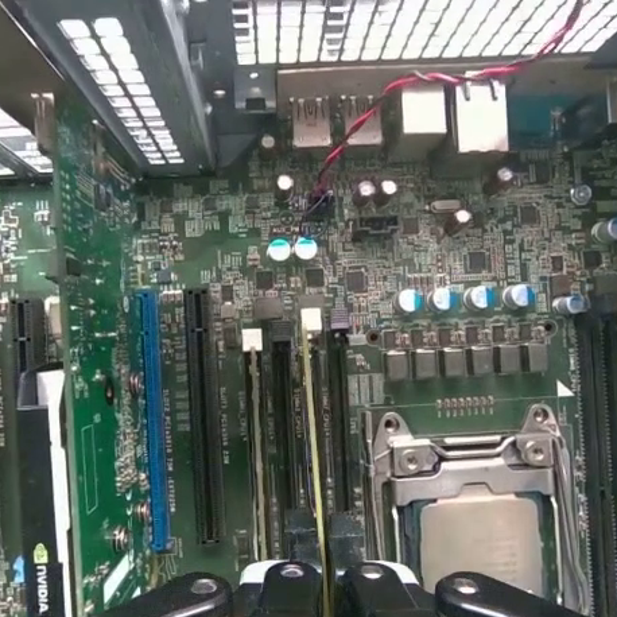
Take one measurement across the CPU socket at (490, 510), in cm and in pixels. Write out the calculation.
Actual size ~ 7.5 cm
Endpoints: (371, 515), (575, 507)
Apparent size = sqrt((575 - 371)**2 + (515 - 507)**2) = 204 px
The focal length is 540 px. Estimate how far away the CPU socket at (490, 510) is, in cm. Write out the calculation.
Distance = focal length * actual size / apparent size = 540 * 7.5 / 204 = 19.9 cm
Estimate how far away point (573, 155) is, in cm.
20.3
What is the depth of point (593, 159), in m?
0.203
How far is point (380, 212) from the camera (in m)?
0.199
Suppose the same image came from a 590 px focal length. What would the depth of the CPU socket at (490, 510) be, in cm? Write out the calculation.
Distance = focal length * actual size / apparent size = 590 * 7.5 / 204 = 21.7 cm
